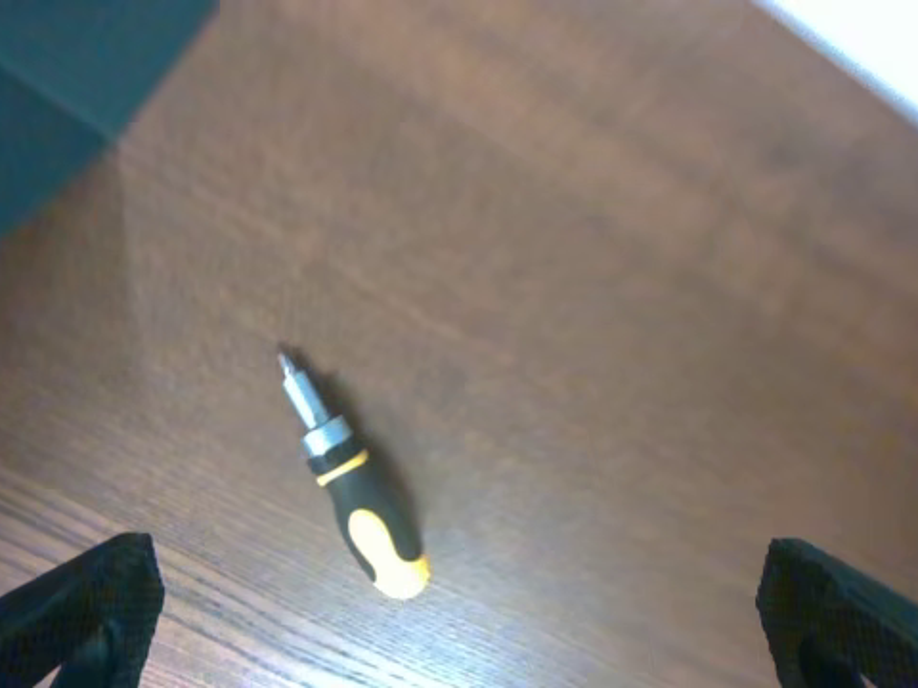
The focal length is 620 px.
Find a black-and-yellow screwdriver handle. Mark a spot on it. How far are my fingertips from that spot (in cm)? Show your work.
Where the fingertips would meet: pixel (457, 569), depth ≈ 9.5 cm
Black-and-yellow screwdriver handle: pixel (373, 518), depth ≈ 26.5 cm
Ahead = object depth - fingertip depth = 26.5 - 9.5 = 17.0 cm
Right of the fingertips ≈ -3.6 cm
Down from the fingertips ≈ 4.1 cm
Total distance = sqrt(ahead^2 + right^2 + down^2) = sqrt(17.0^2 + (-3.6)^2 + 4.1^2) = 17.9 cm
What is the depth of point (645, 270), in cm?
32.2
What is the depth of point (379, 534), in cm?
26.4
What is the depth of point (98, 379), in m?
0.27
